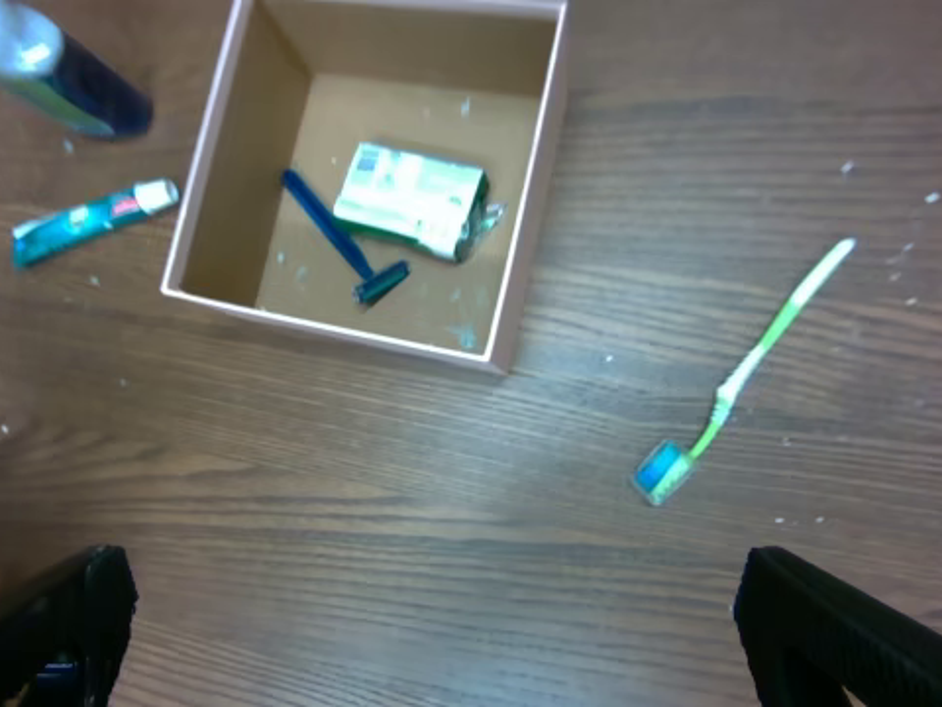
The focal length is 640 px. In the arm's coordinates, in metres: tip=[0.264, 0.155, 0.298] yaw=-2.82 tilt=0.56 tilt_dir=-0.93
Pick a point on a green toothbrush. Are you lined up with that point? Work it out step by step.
Green toothbrush: at (668, 468)
Going straight down, the gripper lands at: (520, 455)
Gap right in the picture: about 0.087 m
Gap up in the picture: about -0.006 m
Picture right, in the arm's axes = (cos(yaw), sin(yaw)) = (cos(-2.82), sin(-2.82)) = (-0.949, -0.316)
Picture up, in the arm's axes = (-sin(yaw), cos(yaw)) = (0.316, -0.949)
Move = gap right * picture right + gap up * picture up = 0.087 * (-0.949, -0.316) + (-0.006) * (0.316, -0.949) = (-0.084, -0.022) m
New position = tip + move = (0.264, 0.155) + (-0.084, -0.022) = (0.180, 0.133) m
Distance to move = sqrt((-0.084)^2 + (-0.022)^2) = 0.087 m
Lined up (within 0.02 m)? 0.087 >= 0.02, so no
